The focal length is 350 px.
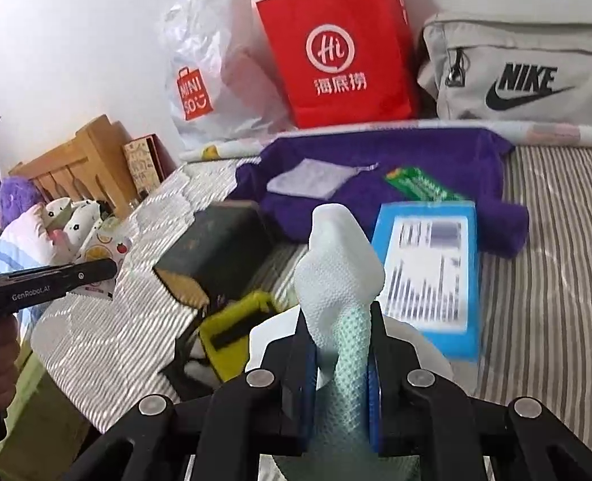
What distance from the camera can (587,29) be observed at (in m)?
0.304

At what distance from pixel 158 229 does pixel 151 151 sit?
555 mm

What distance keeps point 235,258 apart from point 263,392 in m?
0.297

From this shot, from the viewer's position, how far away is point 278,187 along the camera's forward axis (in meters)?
0.493

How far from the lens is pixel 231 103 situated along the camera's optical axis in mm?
607

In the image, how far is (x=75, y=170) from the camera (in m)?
1.208

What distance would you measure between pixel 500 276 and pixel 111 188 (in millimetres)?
1185

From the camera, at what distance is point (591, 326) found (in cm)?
20.3

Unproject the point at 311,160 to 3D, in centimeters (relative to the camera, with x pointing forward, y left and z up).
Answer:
(53.3, -2.3, 12.5)

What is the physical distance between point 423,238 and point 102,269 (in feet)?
0.912

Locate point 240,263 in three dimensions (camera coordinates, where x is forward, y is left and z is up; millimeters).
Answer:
(374, 60, -25)

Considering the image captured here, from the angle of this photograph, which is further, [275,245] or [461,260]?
[275,245]

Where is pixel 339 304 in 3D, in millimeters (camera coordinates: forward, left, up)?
(105, -13, -20)

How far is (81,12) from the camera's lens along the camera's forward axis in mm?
762

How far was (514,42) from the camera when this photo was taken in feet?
1.218

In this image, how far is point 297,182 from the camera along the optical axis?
490mm

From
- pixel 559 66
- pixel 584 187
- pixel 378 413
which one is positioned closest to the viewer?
pixel 378 413

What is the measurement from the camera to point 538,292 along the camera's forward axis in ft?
0.823

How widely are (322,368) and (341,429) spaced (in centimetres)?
2.0

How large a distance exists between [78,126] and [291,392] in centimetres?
143.5

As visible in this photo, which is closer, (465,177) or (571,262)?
(571,262)

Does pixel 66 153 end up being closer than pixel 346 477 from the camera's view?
No

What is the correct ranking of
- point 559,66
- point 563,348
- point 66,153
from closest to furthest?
point 563,348 → point 559,66 → point 66,153
